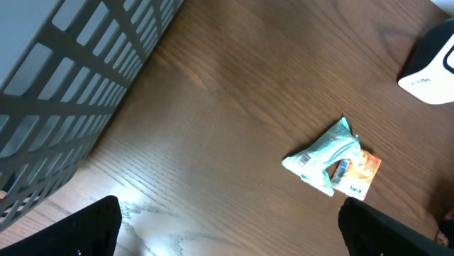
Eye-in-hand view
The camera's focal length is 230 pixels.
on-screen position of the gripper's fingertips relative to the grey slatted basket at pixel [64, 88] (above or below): Below
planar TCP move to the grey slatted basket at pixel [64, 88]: Left: 103 mm, then up: 32 mm
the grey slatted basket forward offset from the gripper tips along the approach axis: 69 mm
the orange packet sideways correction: Right: 195 mm
